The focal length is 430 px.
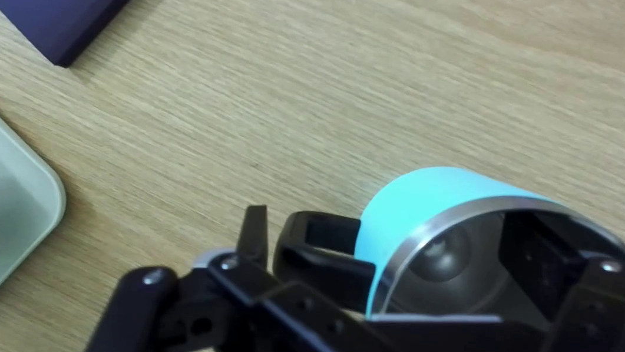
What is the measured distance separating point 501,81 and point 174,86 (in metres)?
0.181

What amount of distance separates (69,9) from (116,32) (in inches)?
1.00

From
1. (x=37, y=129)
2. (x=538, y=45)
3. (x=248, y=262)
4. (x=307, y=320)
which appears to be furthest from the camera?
(x=37, y=129)

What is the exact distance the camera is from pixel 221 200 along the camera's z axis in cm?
25.2

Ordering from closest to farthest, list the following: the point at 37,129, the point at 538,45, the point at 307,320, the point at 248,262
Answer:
the point at 307,320 → the point at 248,262 → the point at 538,45 → the point at 37,129

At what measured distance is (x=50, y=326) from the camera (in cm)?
26.9

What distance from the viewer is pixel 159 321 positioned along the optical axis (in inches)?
3.79

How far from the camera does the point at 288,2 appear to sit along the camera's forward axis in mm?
236

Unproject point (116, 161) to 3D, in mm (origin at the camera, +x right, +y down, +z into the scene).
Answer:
(-115, -9, 253)

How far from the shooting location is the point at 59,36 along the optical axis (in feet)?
0.767

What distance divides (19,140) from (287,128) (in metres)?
0.154

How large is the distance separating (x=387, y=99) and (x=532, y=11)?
0.089 meters

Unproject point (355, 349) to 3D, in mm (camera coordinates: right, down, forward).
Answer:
(8, 31, 77)

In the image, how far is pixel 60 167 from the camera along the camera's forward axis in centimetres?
25.5

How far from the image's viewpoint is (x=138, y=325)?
3.58 inches

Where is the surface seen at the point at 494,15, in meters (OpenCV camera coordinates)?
(0.097, -0.086, 0.231)

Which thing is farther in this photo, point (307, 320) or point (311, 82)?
point (311, 82)

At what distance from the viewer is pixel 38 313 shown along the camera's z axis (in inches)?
10.55

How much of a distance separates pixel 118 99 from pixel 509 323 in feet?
0.756

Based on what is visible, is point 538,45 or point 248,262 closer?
point 248,262

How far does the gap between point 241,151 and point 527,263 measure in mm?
159

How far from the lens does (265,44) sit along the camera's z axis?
0.240m

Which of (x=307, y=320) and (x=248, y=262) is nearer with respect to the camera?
(x=307, y=320)
